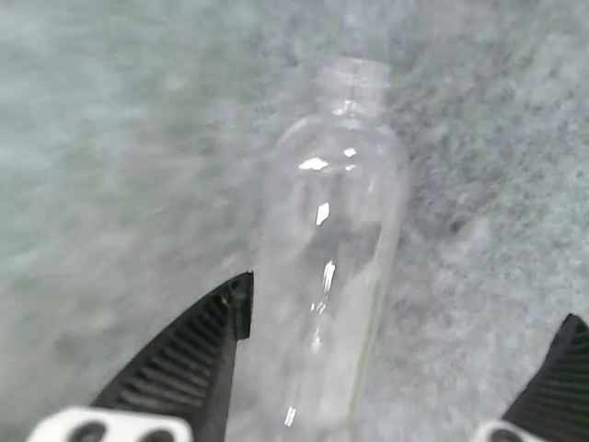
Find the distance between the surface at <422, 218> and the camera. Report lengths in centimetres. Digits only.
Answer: 15.6
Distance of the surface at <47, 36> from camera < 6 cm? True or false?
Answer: False.
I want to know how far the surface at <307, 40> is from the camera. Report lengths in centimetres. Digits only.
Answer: 13.3
